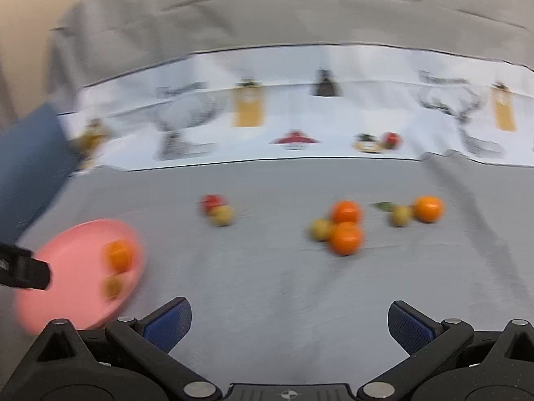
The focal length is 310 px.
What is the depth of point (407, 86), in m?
0.596
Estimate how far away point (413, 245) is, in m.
0.355
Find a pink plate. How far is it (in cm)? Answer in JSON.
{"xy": [74, 257], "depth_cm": 35.1}
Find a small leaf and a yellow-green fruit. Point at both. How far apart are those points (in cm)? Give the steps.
Small leaf: pixel (384, 206), depth ~ 41.5 cm
Yellow-green fruit: pixel (222, 215), depth ~ 40.1 cm
Offset in the image plane ~ 22.4 cm
Depth offset = 41.5 - 40.1 = 1.4 cm
Total distance = sqrt(offset in the image plane**2 + depth offset**2) = sqrt(22.4**2 + 1.4**2) = 22.4 cm
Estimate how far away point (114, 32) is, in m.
0.499
